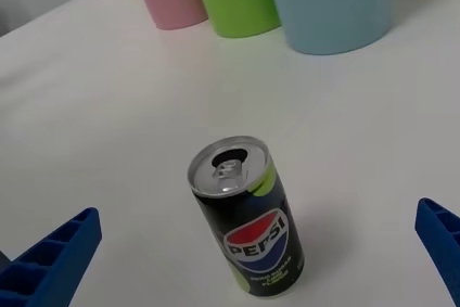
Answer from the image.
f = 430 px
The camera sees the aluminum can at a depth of 24.7cm.
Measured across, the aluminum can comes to 5.1cm.
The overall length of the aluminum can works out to 11.2cm.
